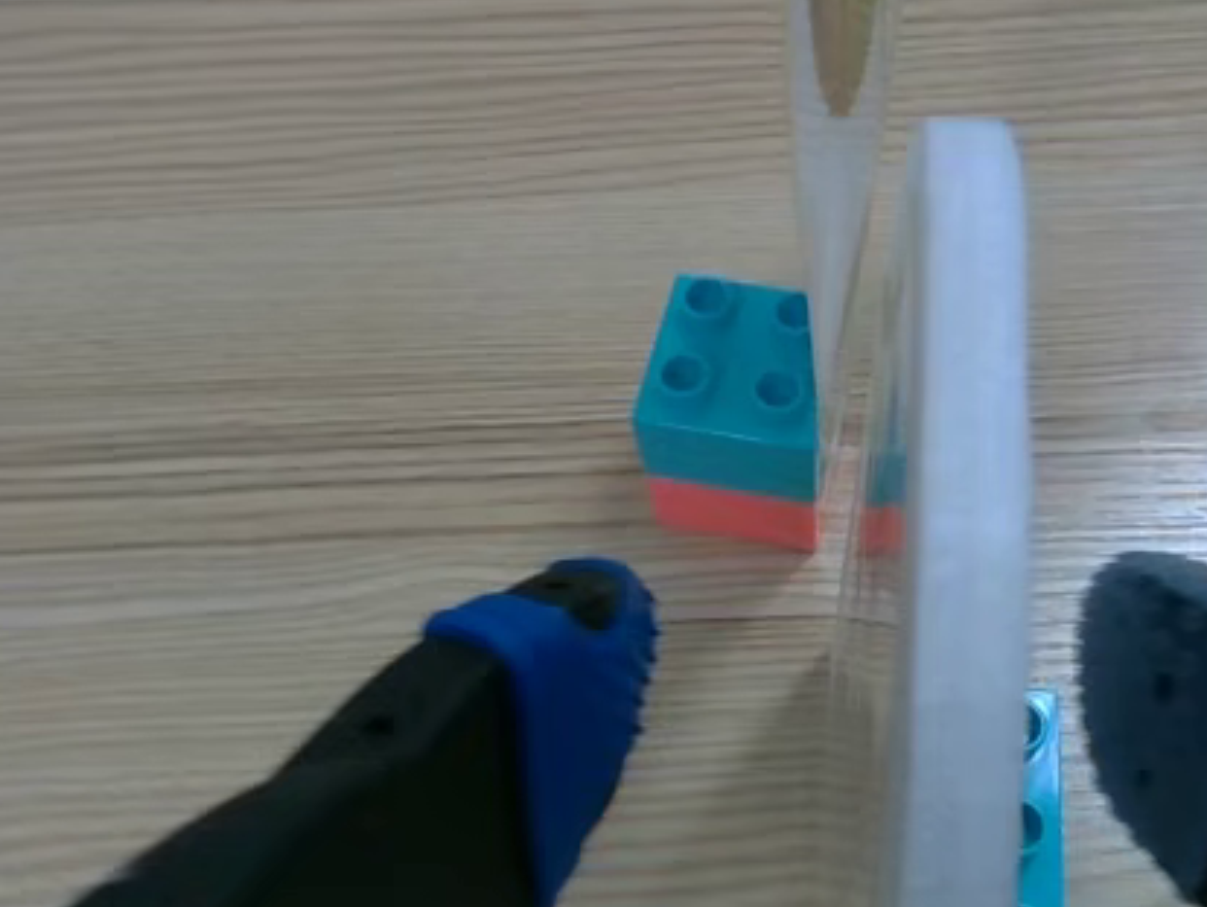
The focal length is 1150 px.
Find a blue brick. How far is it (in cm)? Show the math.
Position in the image: (724, 418)
Opposite edges: (719, 485), (753, 283)
Size in pixels = √((753 − 719)² + (485 − 283)²) = 205 px
Physical size ≈ 3.5 cm
Distance = focal length × physical size ÷ size in pixels = 1150 × 3.5 ÷ 205 = 19.6 cm
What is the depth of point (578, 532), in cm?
23.0
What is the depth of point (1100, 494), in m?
0.23
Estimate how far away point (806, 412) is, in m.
0.19
